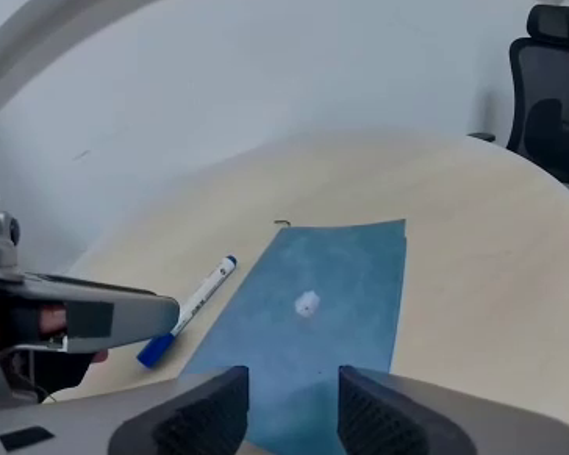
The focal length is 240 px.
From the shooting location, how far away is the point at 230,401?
0.08 m

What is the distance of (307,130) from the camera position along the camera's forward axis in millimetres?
879

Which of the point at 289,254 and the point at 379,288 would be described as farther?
the point at 289,254

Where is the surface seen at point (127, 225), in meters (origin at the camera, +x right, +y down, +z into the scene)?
(-0.444, -0.010, 0.602)

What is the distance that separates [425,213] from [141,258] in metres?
0.46

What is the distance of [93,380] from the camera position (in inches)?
7.41

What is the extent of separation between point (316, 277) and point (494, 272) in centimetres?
16.4

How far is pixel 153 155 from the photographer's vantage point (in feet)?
2.60

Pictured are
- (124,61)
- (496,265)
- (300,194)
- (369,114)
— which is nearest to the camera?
(496,265)

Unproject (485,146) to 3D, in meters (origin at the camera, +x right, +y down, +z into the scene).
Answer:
(0.419, -0.179, 0.397)

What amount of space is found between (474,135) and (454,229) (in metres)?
0.91

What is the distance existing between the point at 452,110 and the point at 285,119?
0.84m

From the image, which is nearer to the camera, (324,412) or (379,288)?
(324,412)

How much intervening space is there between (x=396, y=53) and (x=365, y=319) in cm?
108.6

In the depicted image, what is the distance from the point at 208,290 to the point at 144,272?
6.91 inches

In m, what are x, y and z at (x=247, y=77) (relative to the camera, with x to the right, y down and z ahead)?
(-0.128, -0.522, 0.752)

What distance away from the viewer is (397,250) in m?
0.21

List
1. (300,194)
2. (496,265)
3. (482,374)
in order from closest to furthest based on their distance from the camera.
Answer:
(482,374) → (496,265) → (300,194)

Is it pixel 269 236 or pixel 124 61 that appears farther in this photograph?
pixel 124 61

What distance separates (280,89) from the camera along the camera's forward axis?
79.4cm

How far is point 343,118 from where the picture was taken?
88.6 cm

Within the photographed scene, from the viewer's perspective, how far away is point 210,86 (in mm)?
739

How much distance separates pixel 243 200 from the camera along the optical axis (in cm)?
45.7
